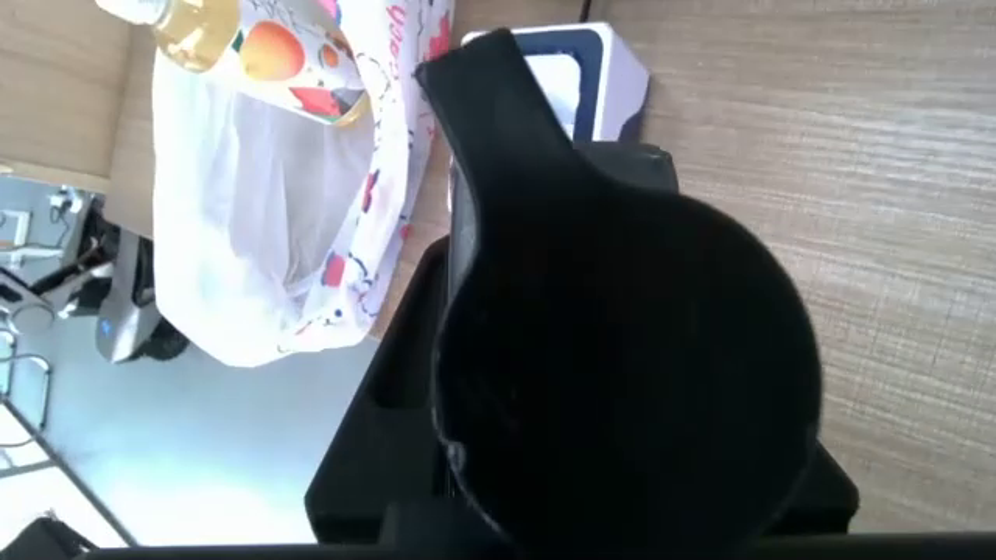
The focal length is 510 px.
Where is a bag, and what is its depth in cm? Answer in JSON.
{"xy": [285, 195], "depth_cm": 46.1}
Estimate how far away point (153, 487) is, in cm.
179.6
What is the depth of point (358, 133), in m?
0.42
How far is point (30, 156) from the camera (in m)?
0.61
